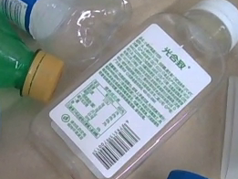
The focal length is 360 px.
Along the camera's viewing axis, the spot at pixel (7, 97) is 24.6 centimeters out.
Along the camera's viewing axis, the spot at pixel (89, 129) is 20.9 centimeters out.
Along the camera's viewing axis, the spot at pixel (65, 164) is 22.5 centimeters out.
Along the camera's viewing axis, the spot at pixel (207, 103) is 27.4 centimeters out.
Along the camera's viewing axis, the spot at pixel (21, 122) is 24.2 centimeters out.
